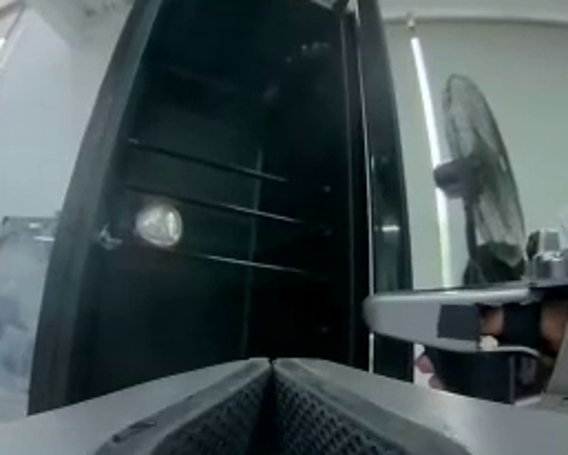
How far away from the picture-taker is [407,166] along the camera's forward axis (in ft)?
6.237

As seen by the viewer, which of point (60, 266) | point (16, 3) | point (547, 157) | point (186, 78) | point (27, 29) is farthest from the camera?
point (16, 3)

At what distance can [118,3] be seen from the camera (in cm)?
234.9

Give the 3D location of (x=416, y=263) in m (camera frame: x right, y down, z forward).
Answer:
(0.719, 0.204, 1.765)

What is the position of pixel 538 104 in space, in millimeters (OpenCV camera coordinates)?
(1695, -770, 1838)

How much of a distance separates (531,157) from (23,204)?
352.6cm

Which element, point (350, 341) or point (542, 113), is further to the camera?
point (542, 113)

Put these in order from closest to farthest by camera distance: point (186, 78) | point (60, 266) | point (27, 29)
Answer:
point (60, 266) → point (186, 78) → point (27, 29)

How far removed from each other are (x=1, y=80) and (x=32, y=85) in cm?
70.5

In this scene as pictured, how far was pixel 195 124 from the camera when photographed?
683 mm

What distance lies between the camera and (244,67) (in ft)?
2.187

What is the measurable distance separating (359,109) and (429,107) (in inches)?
69.99

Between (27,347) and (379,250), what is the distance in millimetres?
1521

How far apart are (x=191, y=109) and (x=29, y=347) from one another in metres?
1.287

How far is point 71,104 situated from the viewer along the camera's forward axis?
7.466 feet

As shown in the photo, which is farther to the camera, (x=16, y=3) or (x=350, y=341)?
(x=16, y=3)

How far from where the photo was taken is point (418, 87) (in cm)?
200.6

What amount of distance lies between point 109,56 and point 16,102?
3.718ft

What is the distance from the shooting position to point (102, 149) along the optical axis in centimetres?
30.1

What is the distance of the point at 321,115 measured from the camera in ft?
1.860

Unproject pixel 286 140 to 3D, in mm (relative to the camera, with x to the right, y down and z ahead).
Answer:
(6, -180, 670)

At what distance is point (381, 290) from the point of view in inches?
16.36

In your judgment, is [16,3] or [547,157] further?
[16,3]
